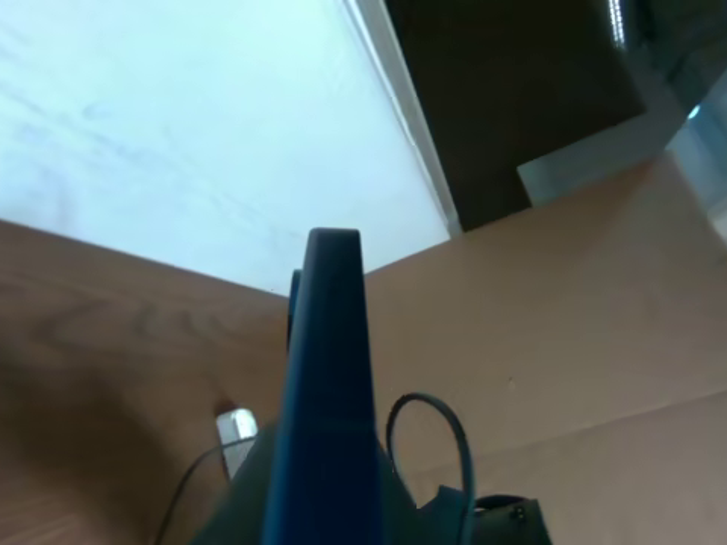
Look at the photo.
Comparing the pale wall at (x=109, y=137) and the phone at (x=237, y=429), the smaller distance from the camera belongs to the pale wall.
